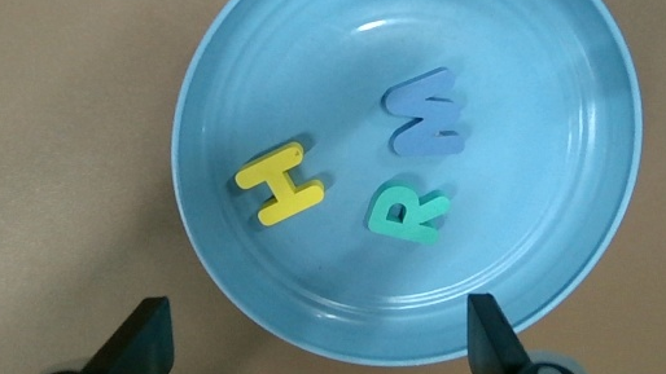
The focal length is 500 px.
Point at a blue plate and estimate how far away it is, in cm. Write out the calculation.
Location: (386, 0)
Opposite edges: (189, 234), (624, 41)
Apparent size = sqrt((624 - 189)^2 + (234 - 41)^2) = 476 px
Physical size ≈ 19.3 cm
Depth = focal length * physical size / apparent size = 500 * 19.3 / 476 = 20.3 cm
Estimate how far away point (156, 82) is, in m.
0.215
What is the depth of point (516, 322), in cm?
23.3
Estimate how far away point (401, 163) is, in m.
0.228
